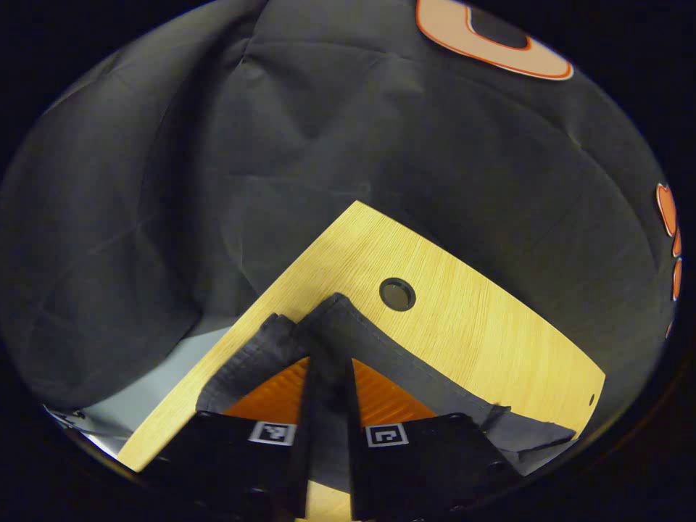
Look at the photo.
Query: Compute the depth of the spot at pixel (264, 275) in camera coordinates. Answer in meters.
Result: 0.714
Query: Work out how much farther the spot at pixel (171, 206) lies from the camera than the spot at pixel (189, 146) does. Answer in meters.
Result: 0.058
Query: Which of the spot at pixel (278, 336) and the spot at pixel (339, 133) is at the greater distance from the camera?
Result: spot at pixel (339, 133)
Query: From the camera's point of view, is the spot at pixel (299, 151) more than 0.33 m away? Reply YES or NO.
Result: YES
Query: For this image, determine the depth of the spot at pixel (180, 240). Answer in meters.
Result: 0.485
